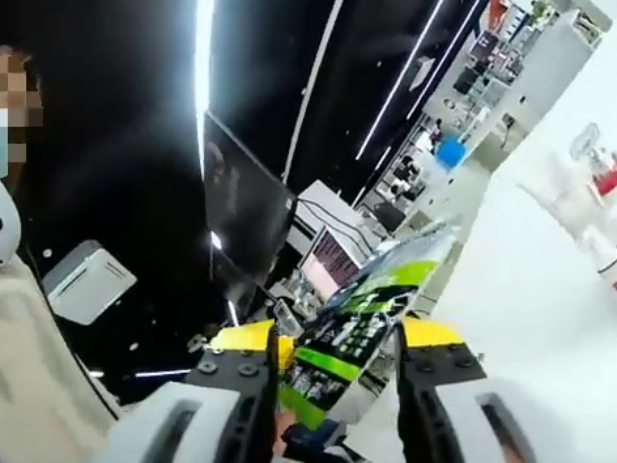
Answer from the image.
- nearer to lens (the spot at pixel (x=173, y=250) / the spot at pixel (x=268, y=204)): the spot at pixel (x=268, y=204)
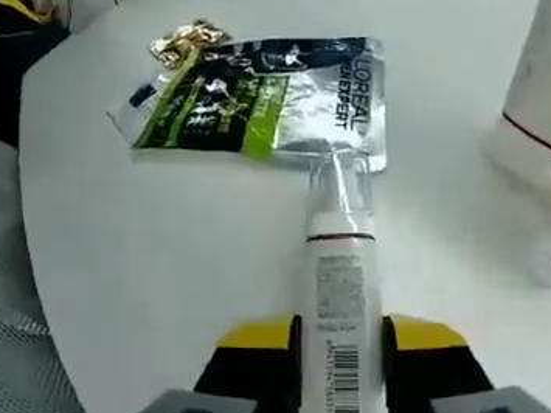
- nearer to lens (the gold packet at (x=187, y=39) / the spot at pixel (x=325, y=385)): the spot at pixel (x=325, y=385)
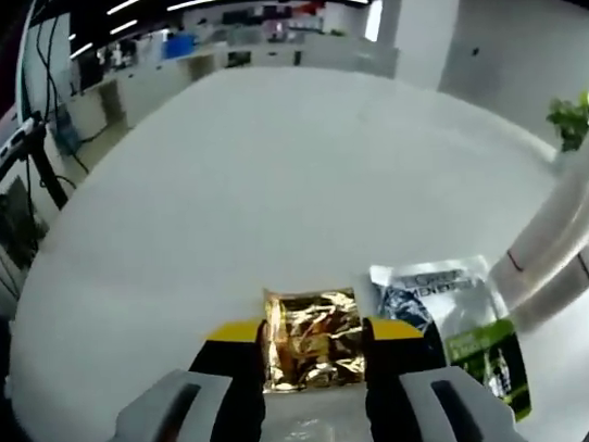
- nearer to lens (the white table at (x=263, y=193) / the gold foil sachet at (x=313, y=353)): the gold foil sachet
